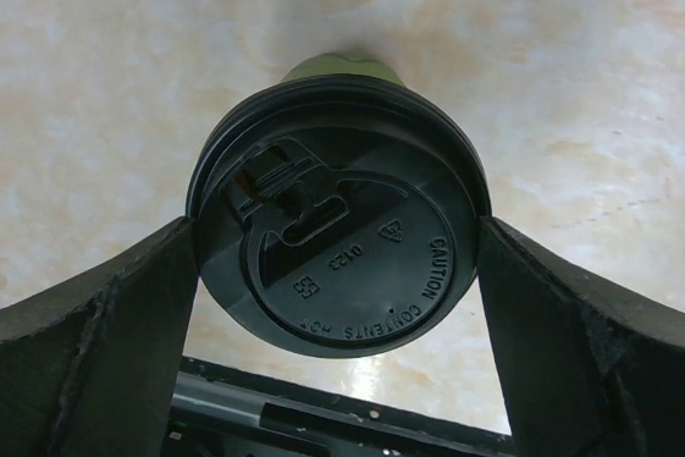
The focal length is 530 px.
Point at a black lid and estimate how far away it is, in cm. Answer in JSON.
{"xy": [337, 191], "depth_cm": 13.6}
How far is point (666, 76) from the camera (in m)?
0.228
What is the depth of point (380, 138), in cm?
13.1
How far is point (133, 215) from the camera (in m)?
0.304
